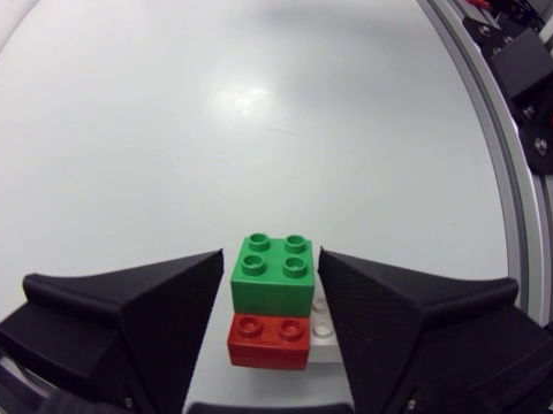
i need the depth for the green brick at [272, 274]
1. 6.7 centimetres 2. 12.2 centimetres 3. 22.3 centimetres 4. 40.8 centimetres
Answer:
2.
The point at [93, 24] nearer to the lens than the red brick at [266, 343]?
1. Yes 2. No
Answer:
2.
What's the distance from my viewpoint to the point at [377, 329]?
1. 3.1 centimetres 2. 4.5 centimetres 3. 6.6 centimetres
Answer:
3.
how far the point at [377, 329] from the green brick at [272, 274]
1. 3.2 centimetres 2. 12.9 centimetres 3. 26.0 centimetres 4. 6.4 centimetres
Answer:
4.
